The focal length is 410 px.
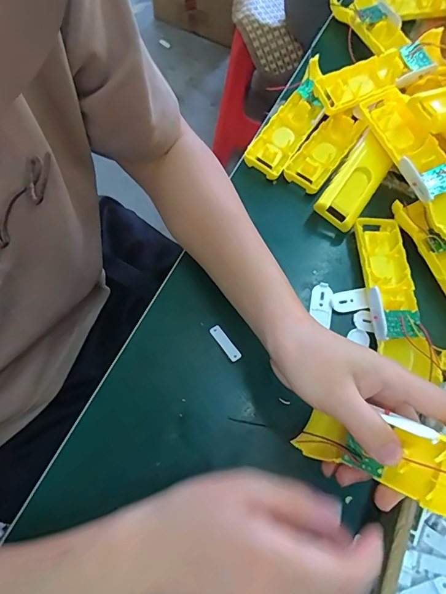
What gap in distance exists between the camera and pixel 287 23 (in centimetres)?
92.5

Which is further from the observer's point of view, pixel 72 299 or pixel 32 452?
pixel 32 452

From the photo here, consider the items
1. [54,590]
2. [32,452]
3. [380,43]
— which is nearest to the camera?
[54,590]

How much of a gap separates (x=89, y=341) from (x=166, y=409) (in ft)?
0.523

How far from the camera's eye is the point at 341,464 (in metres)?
0.263

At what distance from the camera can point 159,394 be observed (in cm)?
35.3

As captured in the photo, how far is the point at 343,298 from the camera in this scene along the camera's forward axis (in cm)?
38.2

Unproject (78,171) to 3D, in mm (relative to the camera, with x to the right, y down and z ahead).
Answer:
(-120, -105, 338)

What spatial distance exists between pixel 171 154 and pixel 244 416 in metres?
0.242

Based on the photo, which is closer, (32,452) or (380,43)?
(32,452)

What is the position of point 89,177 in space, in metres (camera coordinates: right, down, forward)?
(-0.117, -0.105, 0.356)

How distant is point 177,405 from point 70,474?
3.86 inches

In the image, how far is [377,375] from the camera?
0.814 ft

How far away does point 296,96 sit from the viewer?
448mm

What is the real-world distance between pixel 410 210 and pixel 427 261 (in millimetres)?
51

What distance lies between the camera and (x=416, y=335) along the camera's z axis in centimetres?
34.3

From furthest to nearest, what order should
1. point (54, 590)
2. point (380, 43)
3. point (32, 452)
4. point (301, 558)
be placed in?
point (380, 43), point (32, 452), point (54, 590), point (301, 558)

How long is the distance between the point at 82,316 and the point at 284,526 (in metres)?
0.309

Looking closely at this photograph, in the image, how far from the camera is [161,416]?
34.5 centimetres

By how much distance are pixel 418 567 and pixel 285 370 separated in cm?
14.7

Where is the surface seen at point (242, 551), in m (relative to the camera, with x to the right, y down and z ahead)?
(0.009, 0.124, 0.197)

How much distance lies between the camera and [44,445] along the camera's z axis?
1.415 ft

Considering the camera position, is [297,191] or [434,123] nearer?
[434,123]
